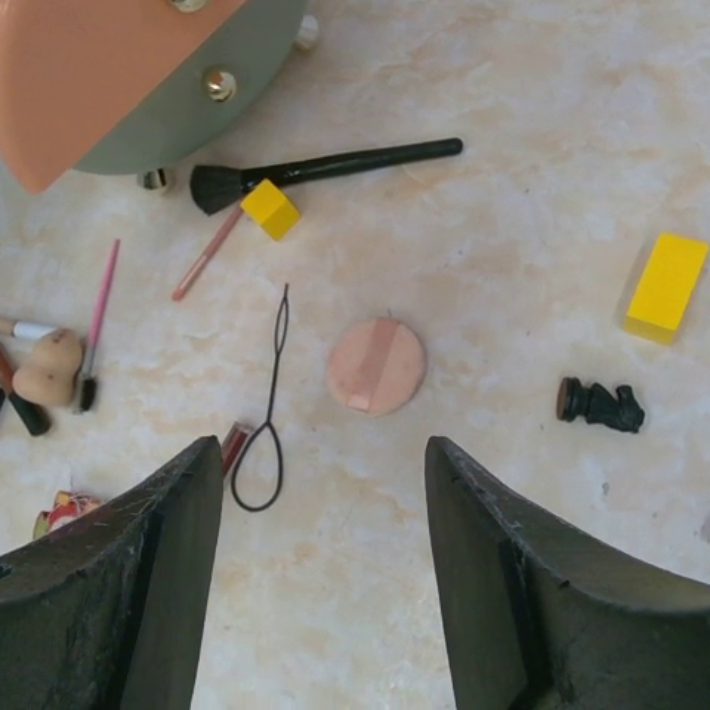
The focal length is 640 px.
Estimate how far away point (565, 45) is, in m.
0.409
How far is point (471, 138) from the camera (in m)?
0.411
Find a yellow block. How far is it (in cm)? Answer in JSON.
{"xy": [678, 259], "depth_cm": 32.5}
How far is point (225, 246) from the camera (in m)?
0.449
